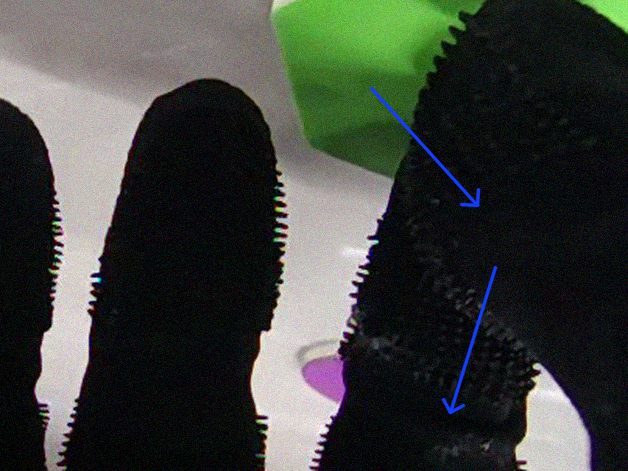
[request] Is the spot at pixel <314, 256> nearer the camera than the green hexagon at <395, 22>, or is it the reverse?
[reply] the green hexagon at <395, 22>
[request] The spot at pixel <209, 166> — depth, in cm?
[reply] 8.8 centimetres
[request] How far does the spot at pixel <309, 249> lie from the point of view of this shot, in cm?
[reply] 15.4 centimetres
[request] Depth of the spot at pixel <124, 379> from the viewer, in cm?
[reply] 8.6 centimetres
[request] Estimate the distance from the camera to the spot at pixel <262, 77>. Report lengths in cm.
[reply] 11.2 centimetres
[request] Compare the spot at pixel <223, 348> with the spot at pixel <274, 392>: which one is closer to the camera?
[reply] the spot at pixel <223, 348>
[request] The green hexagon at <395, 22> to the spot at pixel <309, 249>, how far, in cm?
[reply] 6.3 centimetres
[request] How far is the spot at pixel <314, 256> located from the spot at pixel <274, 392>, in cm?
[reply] 8.7 centimetres
